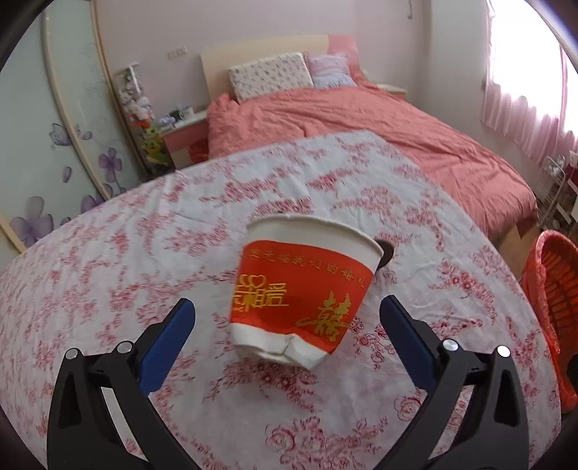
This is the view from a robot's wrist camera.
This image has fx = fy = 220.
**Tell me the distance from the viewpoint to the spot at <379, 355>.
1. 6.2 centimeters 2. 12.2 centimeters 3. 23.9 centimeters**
2

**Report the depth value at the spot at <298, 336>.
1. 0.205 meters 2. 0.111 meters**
2

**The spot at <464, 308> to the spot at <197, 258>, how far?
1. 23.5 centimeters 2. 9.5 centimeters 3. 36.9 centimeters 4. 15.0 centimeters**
1

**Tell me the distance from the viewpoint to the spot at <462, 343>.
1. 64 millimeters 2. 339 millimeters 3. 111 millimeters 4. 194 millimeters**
3

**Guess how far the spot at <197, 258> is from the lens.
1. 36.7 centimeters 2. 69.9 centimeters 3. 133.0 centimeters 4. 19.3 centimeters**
4

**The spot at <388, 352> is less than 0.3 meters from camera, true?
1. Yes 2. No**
1

